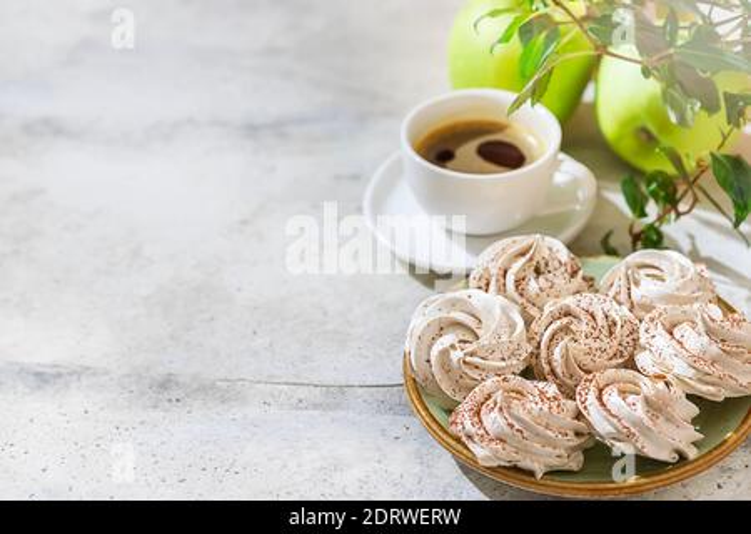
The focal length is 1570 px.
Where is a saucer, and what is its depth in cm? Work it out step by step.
Position in the image: (461, 247)
Edge pixels: (369, 227), (593, 206)
Apparent size = sqrt((593 - 369)^2 + (227 - 206)^2) = 225 px
True size: about 13.4 cm
Distance from the camera = focal length * true size / apparent size = 1570 * 13.4 / 225 = 93.5 cm
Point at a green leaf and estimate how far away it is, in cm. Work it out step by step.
Position in the image: (538, 52)
Edge pixels: (521, 77), (556, 27)
Apparent size = sqrt((556 - 521)^2 + (77 - 27)^2) = 61 px
True size: about 3.5 cm
Distance from the camera = focal length * true size / apparent size = 1570 * 3.5 / 61 = 90.1 cm
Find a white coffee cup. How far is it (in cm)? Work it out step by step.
Position in the image: (481, 189)
Edge pixels: (401, 141), (549, 184)
Apparent size = sqrt((549 - 401)^2 + (184 - 141)^2) = 154 px
True size: about 9.0 cm
Distance from the camera = focal length * true size / apparent size = 1570 * 9.0 / 154 = 91.8 cm
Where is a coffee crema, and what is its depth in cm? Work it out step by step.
Position in the image: (479, 146)
Edge pixels: (414, 146), (541, 147)
Apparent size = sqrt((541 - 414)^2 + (147 - 146)^2) = 127 px
True size: about 7.7 cm
Distance from the camera = focal length * true size / apparent size = 1570 * 7.7 / 127 = 95.2 cm
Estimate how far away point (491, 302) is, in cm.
81.4
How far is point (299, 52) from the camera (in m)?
1.120
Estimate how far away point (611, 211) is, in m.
0.960
